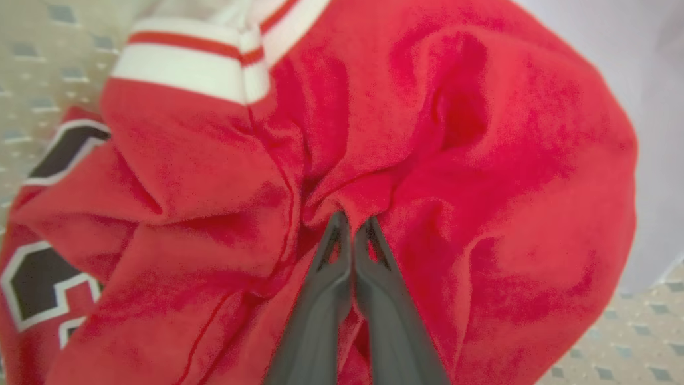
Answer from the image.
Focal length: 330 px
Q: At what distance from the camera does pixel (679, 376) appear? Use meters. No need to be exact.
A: 0.11 meters
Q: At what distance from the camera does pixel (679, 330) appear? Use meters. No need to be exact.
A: 0.12 meters
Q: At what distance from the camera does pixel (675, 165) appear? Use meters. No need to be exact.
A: 0.14 meters
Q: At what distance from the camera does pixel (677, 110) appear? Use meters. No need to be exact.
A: 0.13 meters
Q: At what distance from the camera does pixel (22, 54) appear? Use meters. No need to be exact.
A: 0.08 meters
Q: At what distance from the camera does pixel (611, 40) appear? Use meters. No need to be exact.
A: 0.13 meters
